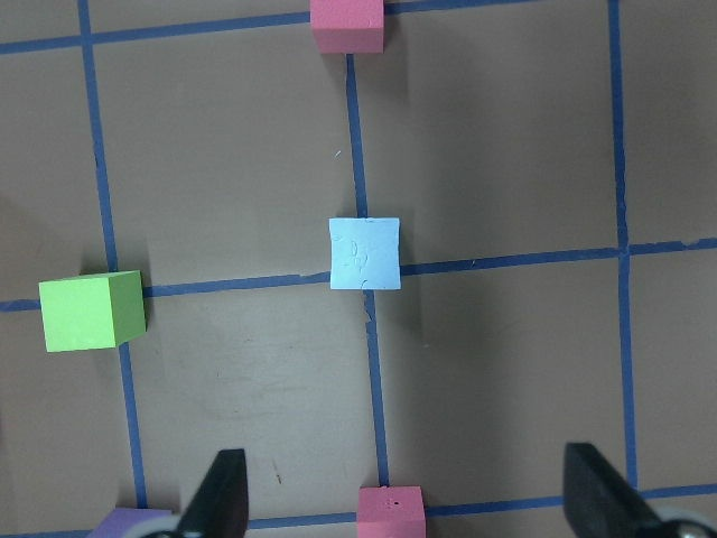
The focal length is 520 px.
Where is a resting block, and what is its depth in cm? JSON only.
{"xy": [91, 311], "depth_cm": 43.8}
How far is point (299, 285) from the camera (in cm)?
49.4
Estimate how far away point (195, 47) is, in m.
0.478
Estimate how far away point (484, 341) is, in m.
0.495
